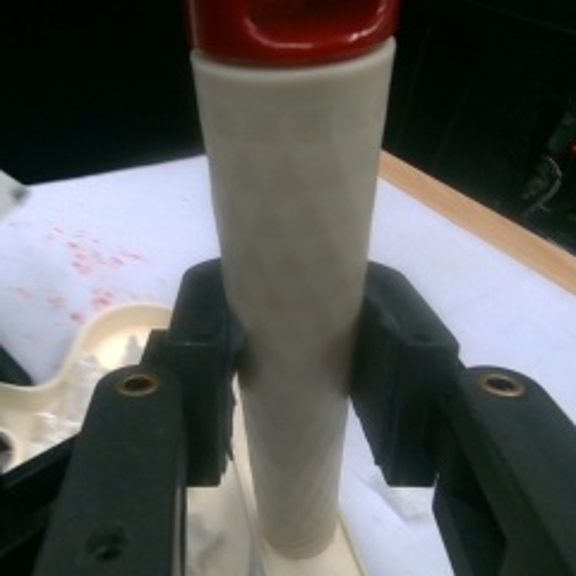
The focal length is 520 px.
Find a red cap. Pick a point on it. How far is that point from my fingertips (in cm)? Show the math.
Where the fingertips would meet: at (287, 318), depth ≈ 11.2 cm
Red cap: at (291, 25), depth ≈ 5.7 cm
Ahead = object depth - fingertip depth = 5.7 - 11.2 = -5.5 cm
Right of the fingertips ≈ -0.4 cm
Down from the fingertips ≈ -3.6 cm
Distance = sqrt(ahead^2 + right^2 + down^2) = sqrt((-5.5)^2 + (-0.4)^2 + (-3.6)^2) = 6.6 cm
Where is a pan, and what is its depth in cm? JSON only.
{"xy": [109, 344], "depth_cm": 29.1}
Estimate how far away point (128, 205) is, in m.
0.421
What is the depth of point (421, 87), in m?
1.311
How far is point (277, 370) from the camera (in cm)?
8.9
